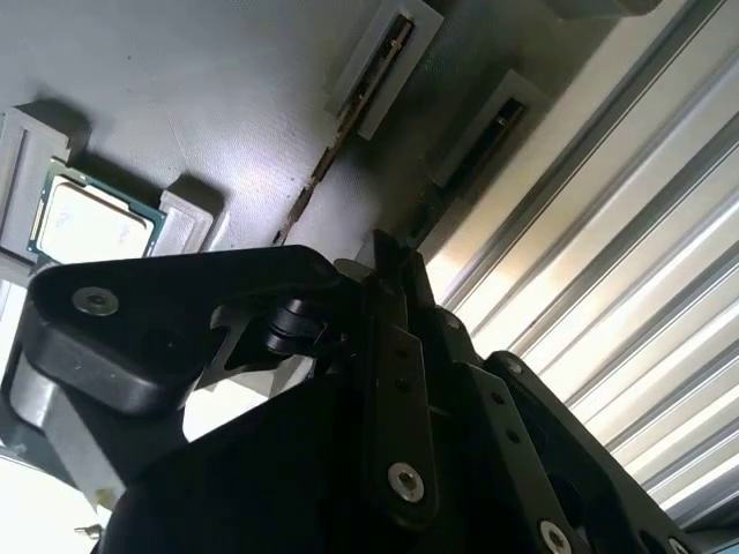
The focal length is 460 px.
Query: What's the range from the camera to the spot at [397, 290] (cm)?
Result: Around 12.3 centimetres.
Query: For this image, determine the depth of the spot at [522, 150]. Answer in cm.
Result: Around 15.4 centimetres.
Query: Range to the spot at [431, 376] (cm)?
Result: 10.4 centimetres from the camera.
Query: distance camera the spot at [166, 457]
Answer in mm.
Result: Around 61 millimetres.
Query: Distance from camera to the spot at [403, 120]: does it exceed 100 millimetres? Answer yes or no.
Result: yes
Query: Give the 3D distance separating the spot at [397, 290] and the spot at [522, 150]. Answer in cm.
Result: Just about 7.1 centimetres.
